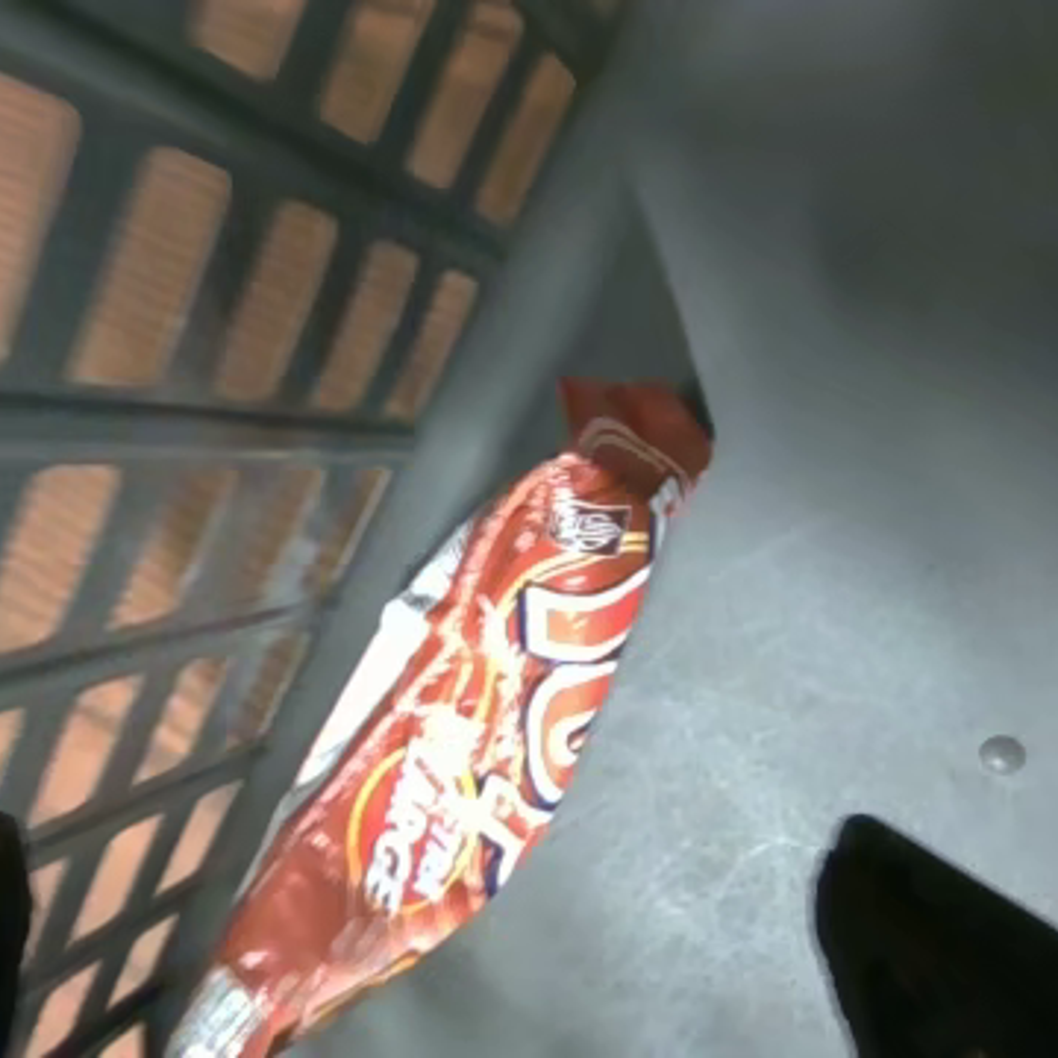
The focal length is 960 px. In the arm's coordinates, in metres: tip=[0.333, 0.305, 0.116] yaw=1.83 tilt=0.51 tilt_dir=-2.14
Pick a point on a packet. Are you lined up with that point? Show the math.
Packet: pixel (445, 753)
Going straight down, the gripper lands at: (557, 704)
Error right in the picture ≈ -0.022 m
Error up in the picture ≈ -0.014 m
Picture right, in the arm's axes = (cos(yaw), sin(yaw)) = (cos(1.83), sin(1.83)) = (-0.256, 0.967)
Picture up, in the arm's axes = (-sin(yaw), cos(yaw)) = (-0.967, -0.256)
Move = error right × picture right + error up × picture up = -0.022 × (-0.256, 0.967) + (-0.014) × (-0.967, -0.256) = (0.019, -0.018) m
New position = tip + move = (0.333, 0.305) + (0.019, -0.018) = (0.352, 0.287) m
Length of the move = √(0.019² + (-0.018)²) = 0.026 m
Lined up (within 0.02 m)? 0.026 ≥ 0.02, so no
